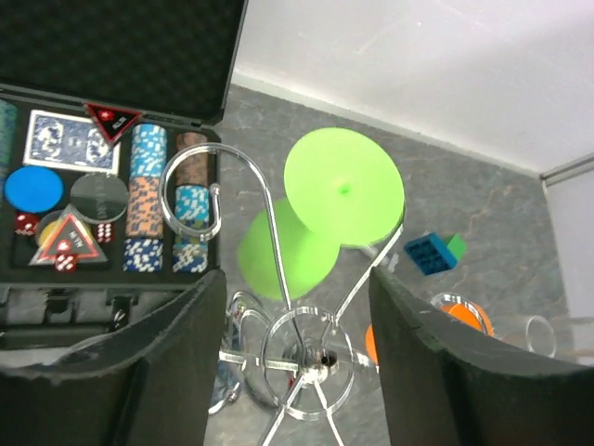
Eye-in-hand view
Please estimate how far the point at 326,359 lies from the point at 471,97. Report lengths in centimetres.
64.8 cm

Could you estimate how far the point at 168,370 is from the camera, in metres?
0.082 m

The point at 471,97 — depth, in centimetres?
70.0 cm

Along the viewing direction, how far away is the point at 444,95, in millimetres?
699 mm

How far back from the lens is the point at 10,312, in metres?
0.407 m

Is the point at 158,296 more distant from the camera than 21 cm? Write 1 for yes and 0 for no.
1

